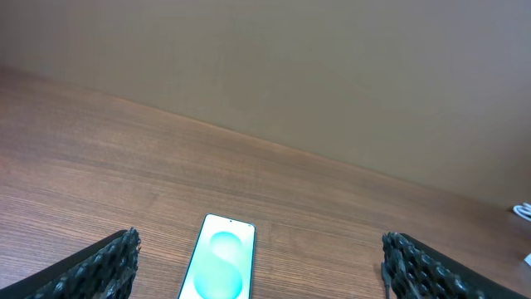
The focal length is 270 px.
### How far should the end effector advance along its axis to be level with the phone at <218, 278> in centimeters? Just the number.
12.1

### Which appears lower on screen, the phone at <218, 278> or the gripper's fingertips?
the phone at <218, 278>

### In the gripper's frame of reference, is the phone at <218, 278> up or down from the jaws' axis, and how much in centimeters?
down: 17.0

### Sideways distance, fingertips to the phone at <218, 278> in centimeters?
left: 4.9

